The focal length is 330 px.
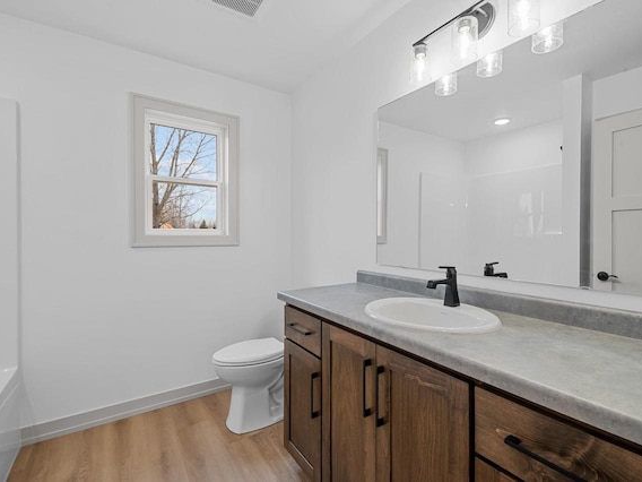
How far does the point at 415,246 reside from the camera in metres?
1.76

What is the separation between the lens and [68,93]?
2074mm

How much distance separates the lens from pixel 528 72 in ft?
4.22

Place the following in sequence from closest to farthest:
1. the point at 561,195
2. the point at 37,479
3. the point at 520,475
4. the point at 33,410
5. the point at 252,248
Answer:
the point at 520,475 → the point at 561,195 → the point at 37,479 → the point at 33,410 → the point at 252,248

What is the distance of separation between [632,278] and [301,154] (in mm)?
2246

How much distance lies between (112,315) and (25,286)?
488 millimetres

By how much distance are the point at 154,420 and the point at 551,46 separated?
2897 mm

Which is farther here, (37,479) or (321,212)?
(321,212)

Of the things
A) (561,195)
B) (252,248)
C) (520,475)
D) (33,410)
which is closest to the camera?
(520,475)

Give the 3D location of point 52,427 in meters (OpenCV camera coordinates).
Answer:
(-1.63, 1.13, 2.03)

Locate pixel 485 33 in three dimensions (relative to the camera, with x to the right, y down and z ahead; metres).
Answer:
(0.70, -0.88, 1.41)

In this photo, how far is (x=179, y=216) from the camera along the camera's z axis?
258 cm

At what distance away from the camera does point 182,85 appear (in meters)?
2.45

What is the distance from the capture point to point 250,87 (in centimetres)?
274

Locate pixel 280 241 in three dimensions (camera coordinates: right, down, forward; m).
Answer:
(-0.35, 0.00, 2.93)

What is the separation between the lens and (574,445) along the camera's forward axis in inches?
25.2

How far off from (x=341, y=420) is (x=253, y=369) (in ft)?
2.92

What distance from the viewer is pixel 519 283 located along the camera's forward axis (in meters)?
1.31

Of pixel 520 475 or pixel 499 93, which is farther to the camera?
pixel 499 93

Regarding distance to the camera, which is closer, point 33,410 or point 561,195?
point 561,195

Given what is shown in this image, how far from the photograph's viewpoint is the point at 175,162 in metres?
2.57

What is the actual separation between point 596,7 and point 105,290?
281cm

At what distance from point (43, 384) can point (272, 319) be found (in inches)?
60.3
